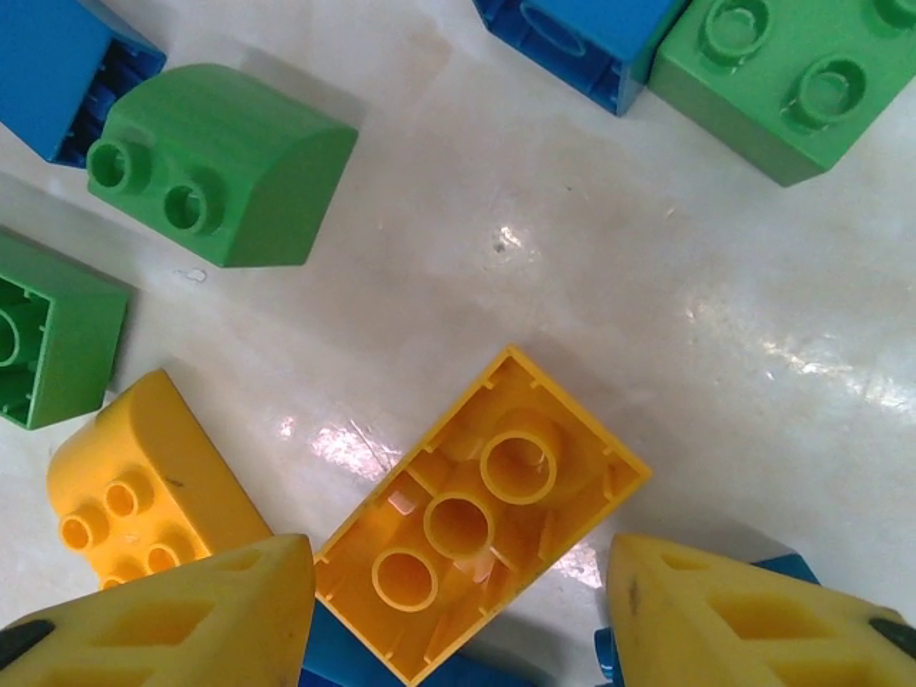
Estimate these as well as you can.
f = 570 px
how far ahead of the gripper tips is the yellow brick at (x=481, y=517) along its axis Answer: About 0.6 in.
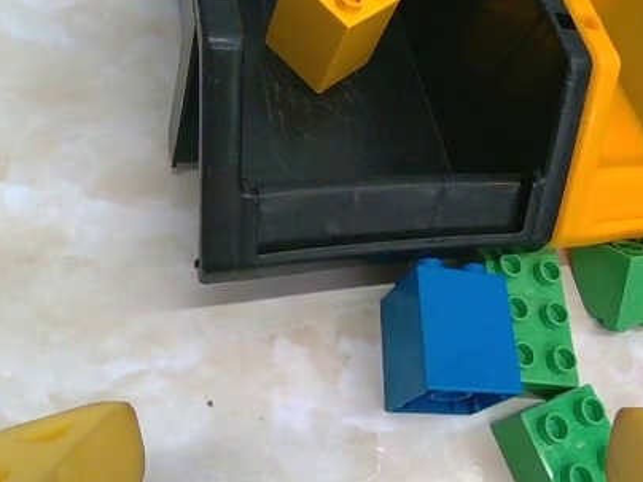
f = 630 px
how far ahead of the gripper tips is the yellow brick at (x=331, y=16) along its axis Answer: About 6.3 in.
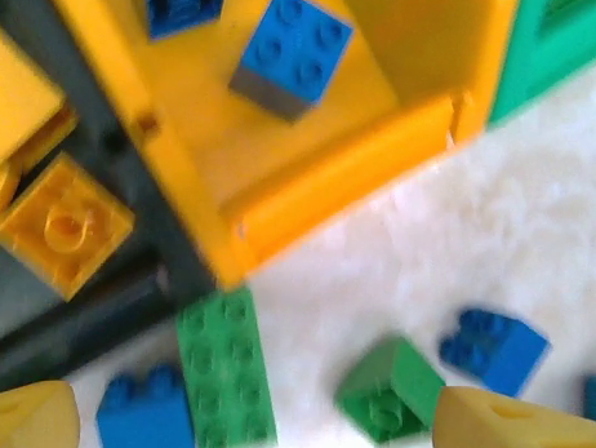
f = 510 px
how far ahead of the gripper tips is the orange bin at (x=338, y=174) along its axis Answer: About 3.8 in.
